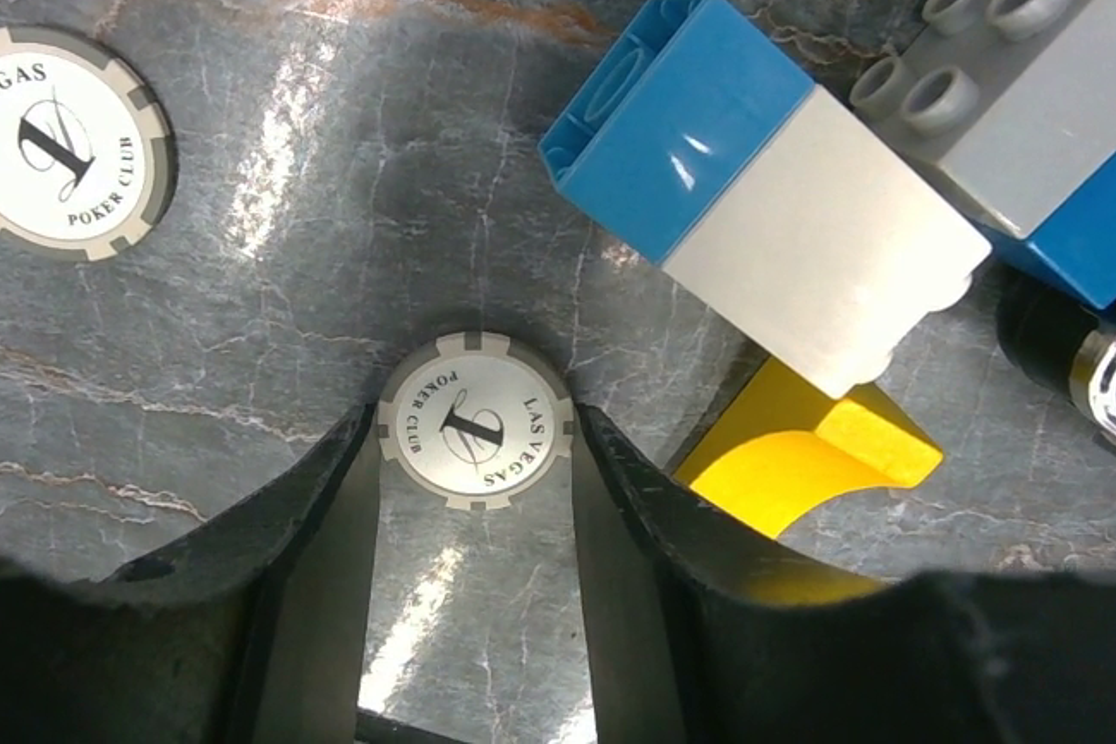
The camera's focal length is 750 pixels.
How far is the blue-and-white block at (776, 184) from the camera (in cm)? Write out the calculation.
True size ≈ 3.1 cm
Opposite edges: (692, 293), (840, 103)
Size in the image = sqrt((840 - 692)^2 + (293 - 103)^2) = 241 px
Depth = focal length * true size / size in the image = 750 * 3.1 / 241 = 9.6 cm
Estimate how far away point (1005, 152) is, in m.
0.10
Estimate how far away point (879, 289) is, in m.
0.11
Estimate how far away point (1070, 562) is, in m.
0.17
